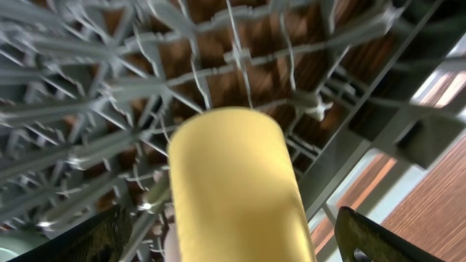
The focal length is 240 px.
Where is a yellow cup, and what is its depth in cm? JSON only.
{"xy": [233, 175], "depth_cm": 10.7}
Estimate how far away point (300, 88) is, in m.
0.207
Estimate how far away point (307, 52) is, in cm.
19.9
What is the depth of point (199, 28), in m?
0.191
